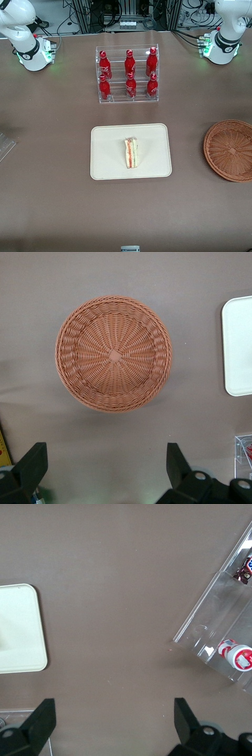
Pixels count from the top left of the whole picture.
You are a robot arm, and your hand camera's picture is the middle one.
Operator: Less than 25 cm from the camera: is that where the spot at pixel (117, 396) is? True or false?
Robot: false
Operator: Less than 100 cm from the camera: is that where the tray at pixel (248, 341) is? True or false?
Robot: true
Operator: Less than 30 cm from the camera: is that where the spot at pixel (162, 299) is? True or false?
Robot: false
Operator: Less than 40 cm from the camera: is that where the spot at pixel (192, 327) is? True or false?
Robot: false
